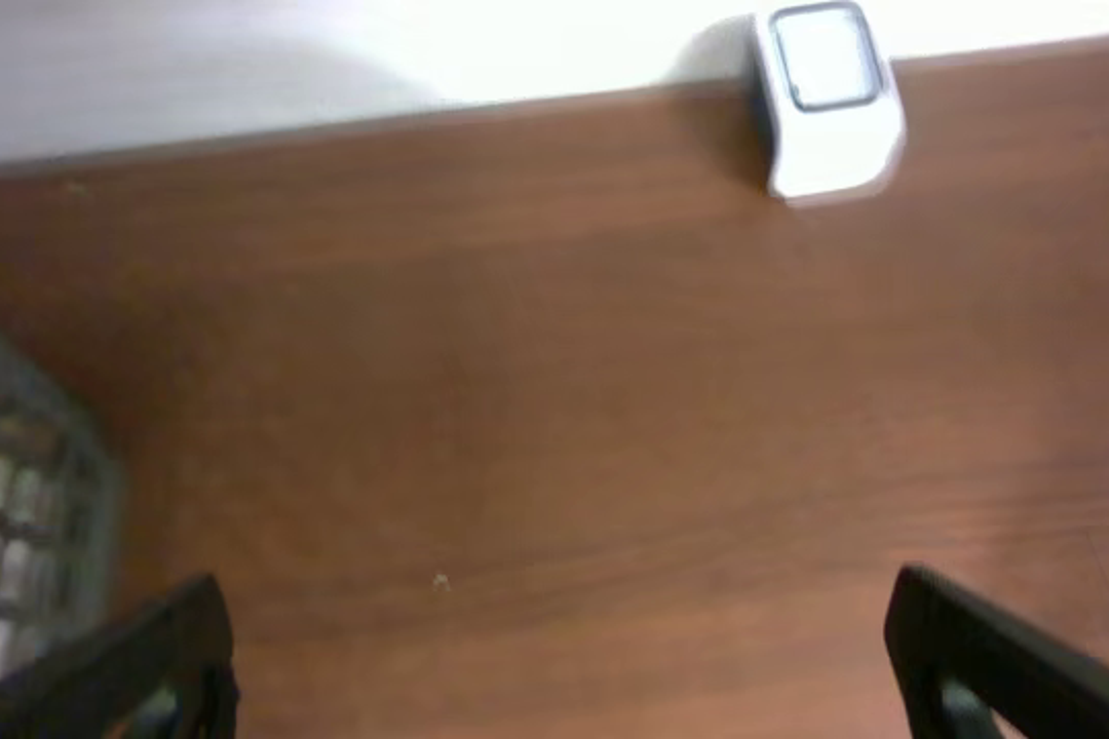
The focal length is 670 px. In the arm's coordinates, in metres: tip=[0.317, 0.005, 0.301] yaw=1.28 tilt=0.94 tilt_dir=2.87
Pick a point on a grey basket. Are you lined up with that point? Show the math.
Grey basket: pixel (11, 471)
Where the gripper would land if it went straight down: (573, 689)
Gap right in the image ≈ -0.268 m
Gap up in the image ≈ 0.086 m
Image right, in the arm's axes = (cos(yaw), sin(yaw)) = (cos(1.28), sin(1.28)) = (0.287, 0.958)
Image up, in the arm's axes = (-sin(yaw), cos(yaw)) = (-0.958, 0.287)
Move = gap right * image right + gap up * image up = -0.268 * (0.287, 0.958) + 0.086 * (-0.958, 0.287) = (-0.159, -0.232) m
Goal = tip + move = (0.317, 0.005) + (-0.159, -0.232) = (0.158, -0.227) m
Distance to move = sqrt((-0.159)^2 + (-0.232)^2) = 0.281 m
Lined up (within 0.02 m)? 0.281 >= 0.02, so no
